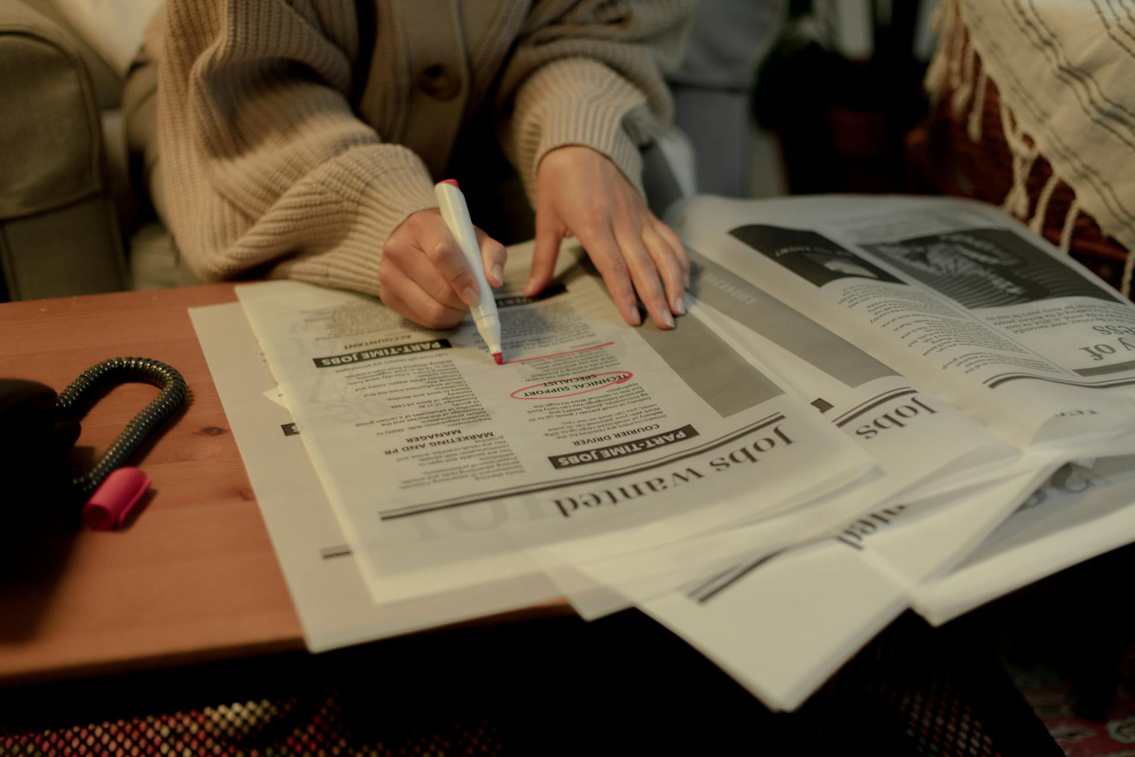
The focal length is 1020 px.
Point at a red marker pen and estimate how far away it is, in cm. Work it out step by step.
Position in the image: (474, 262)
Endpoints: (447, 178), (499, 362)
Size in pixels = √((499 - 447)² + (362 - 178)²) = 191 px
Physical size ≈ 12.0 cm
Depth = focal length · physical size / size in pixels = 1020 · 12.0 / 191 = 64.1 cm
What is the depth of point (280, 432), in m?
0.556
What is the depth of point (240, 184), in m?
0.747
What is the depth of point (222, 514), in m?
0.498
